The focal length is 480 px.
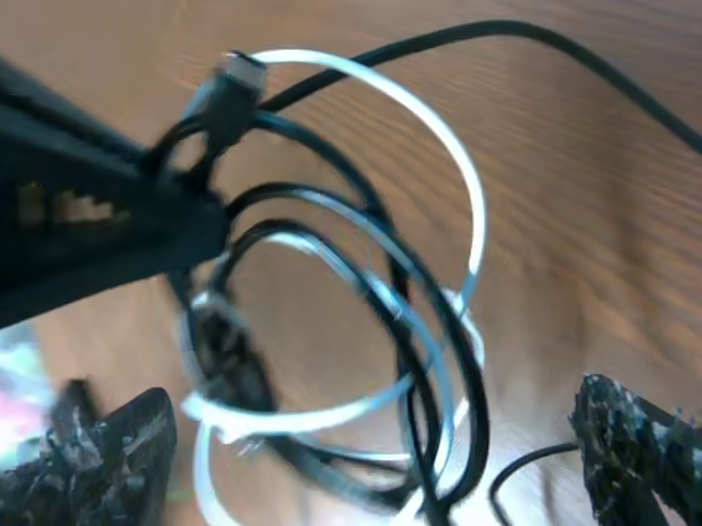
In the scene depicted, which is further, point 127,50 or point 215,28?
point 127,50

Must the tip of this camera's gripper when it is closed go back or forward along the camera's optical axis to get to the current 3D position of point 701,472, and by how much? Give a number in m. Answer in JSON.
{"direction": "back", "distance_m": 0.035}

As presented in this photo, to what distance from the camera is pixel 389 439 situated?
0.340 m

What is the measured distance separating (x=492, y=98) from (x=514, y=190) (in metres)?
0.086

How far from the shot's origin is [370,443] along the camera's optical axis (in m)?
0.349

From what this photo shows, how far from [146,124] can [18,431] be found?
728 millimetres

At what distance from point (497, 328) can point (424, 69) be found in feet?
0.810

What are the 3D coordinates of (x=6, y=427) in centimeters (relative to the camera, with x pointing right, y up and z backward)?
(-70.3, -33.6, -98.0)

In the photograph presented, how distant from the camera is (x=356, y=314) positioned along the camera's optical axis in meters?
0.391

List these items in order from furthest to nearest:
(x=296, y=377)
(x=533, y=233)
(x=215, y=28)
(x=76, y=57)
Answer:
(x=76, y=57) > (x=215, y=28) > (x=296, y=377) > (x=533, y=233)

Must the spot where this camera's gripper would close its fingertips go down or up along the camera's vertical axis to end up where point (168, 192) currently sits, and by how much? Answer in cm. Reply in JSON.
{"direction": "up", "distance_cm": 5.3}

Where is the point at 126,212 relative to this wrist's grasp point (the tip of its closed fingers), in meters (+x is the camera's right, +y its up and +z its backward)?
(-0.059, 0.047, -0.027)

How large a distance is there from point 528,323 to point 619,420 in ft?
0.782

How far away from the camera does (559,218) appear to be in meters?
0.313

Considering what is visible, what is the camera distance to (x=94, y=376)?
606mm

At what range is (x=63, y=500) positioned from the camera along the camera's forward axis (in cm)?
6.5

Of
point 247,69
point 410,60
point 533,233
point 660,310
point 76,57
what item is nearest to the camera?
point 247,69

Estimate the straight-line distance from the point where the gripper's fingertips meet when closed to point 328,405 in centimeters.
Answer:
29.7

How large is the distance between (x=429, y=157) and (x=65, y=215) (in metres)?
0.317

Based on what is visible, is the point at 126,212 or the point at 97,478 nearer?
the point at 97,478

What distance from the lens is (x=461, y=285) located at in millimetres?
341

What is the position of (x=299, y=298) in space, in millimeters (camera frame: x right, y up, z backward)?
(-47, -33, -434)

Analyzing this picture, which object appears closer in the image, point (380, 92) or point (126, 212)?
point (126, 212)

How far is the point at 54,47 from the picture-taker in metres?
0.725

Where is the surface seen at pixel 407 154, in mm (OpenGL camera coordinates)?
(49, 94, -408)

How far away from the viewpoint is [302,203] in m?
0.469

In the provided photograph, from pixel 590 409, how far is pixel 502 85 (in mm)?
337
